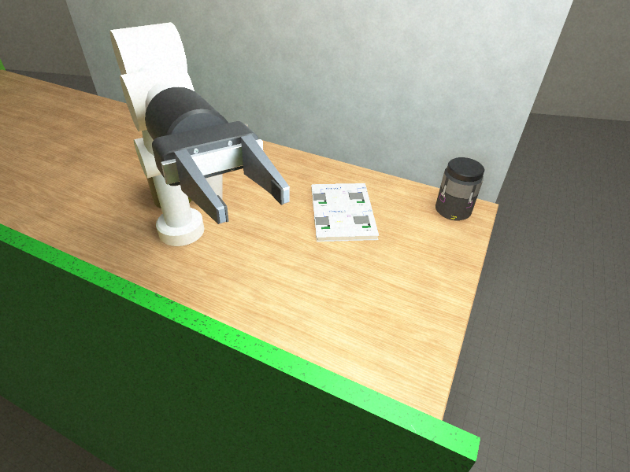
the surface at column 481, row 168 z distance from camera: 33.0 inches
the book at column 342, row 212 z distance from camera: 35.0 inches
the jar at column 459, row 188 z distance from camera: 32.9 inches
